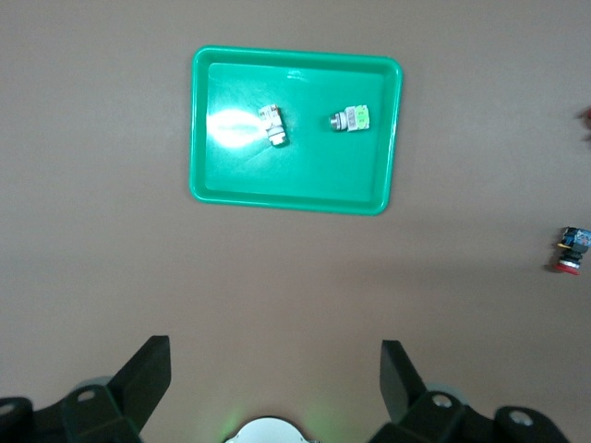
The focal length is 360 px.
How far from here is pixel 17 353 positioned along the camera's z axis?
0.692 metres

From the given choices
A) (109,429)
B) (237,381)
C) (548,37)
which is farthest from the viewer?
(237,381)

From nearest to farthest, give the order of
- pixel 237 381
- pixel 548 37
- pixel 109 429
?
pixel 109 429 → pixel 548 37 → pixel 237 381

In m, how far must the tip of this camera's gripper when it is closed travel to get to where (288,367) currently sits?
0.559

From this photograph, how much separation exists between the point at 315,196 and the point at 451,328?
35.2cm

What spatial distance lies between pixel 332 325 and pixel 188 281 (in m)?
0.278

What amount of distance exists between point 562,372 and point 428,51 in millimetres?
637

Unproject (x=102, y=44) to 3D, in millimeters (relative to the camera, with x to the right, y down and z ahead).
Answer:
(-325, -301, 590)

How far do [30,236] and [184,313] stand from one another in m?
0.314

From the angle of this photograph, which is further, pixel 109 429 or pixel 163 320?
pixel 163 320

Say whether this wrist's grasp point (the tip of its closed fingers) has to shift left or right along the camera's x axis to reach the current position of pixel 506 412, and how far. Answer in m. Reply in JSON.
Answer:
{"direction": "right", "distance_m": 0.069}

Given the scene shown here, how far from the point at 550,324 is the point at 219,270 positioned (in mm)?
618

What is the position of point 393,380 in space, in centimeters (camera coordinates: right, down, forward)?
(3.4, 5.6, 12.8)

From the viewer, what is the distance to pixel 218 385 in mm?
694

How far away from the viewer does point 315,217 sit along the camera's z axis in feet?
2.066

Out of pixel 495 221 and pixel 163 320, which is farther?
pixel 163 320

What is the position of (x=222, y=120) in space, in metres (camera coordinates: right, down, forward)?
(-0.130, -0.179, 0.608)

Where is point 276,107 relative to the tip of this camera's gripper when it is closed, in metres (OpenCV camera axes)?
(-0.025, -0.252, 0.410)

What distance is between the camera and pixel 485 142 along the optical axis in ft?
1.977

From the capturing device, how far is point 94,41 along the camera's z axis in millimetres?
589

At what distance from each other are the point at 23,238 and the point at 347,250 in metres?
0.593

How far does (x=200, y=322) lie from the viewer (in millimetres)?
671

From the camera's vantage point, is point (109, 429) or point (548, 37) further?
point (548, 37)

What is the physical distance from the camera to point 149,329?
0.677 m

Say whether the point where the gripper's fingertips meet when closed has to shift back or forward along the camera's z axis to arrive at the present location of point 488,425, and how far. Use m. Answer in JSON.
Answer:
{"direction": "back", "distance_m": 0.063}

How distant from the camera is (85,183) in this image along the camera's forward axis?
2.069 feet

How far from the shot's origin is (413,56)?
0.581 m
